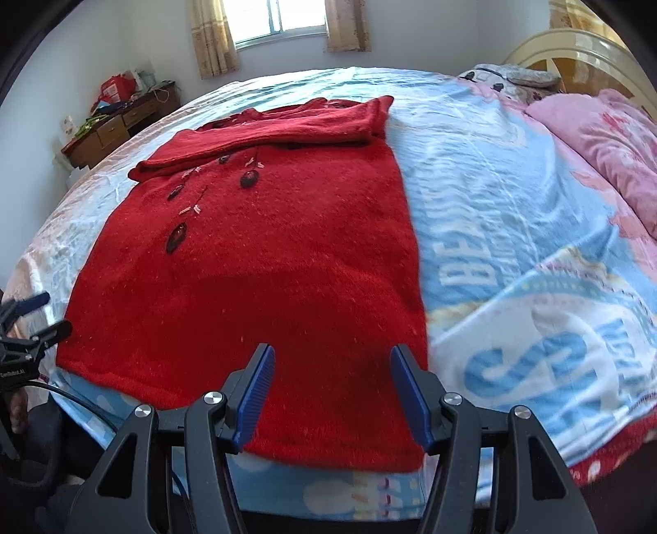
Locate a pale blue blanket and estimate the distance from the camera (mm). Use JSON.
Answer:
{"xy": [492, 172], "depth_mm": 211}

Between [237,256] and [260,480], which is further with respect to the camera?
[237,256]

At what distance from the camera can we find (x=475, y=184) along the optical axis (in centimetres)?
19.7

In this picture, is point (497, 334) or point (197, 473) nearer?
point (197, 473)

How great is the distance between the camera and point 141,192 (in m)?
0.249

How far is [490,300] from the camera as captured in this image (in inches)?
5.50

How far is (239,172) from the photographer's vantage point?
0.231 m

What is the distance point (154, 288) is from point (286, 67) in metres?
2.343

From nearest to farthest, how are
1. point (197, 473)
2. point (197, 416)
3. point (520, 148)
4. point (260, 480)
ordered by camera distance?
1. point (197, 473)
2. point (197, 416)
3. point (260, 480)
4. point (520, 148)

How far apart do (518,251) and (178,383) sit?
263 millimetres

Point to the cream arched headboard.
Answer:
(575, 45)

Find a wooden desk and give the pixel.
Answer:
(118,127)

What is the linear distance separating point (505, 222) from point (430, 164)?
3.79 inches

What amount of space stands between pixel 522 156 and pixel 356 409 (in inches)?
14.77

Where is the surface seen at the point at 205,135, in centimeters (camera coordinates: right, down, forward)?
(-20.8, -24.3, 32.7)

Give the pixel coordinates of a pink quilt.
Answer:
(596, 139)

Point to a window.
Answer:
(283, 19)

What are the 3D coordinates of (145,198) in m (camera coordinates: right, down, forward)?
(-0.229, -0.104, 0.237)

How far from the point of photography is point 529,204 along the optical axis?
179mm

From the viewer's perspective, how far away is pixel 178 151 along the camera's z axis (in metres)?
0.292

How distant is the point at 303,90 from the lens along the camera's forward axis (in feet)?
1.751

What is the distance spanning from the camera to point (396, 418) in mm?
111
